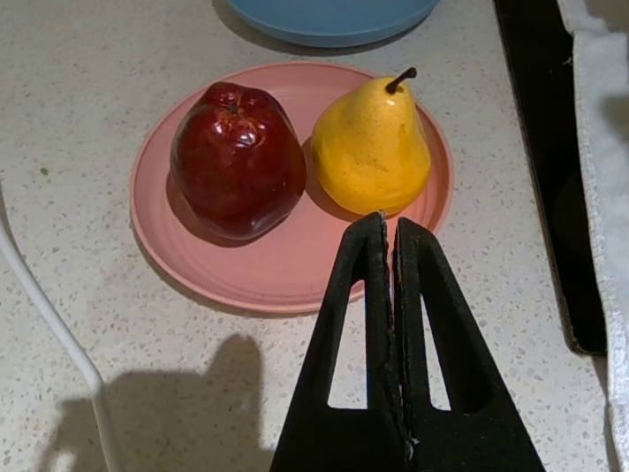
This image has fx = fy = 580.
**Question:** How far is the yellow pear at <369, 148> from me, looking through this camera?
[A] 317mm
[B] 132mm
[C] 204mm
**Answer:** A

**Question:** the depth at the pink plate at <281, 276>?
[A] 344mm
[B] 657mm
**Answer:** A

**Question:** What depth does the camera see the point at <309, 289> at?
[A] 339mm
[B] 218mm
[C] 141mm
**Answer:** A

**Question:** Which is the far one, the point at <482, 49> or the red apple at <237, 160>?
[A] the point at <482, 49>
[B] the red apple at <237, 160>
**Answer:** A

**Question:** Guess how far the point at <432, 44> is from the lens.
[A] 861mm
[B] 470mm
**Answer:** B

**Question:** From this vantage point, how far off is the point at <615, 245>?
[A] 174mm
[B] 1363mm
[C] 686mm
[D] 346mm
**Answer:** D

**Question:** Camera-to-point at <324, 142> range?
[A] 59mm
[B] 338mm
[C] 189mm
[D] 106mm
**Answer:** B

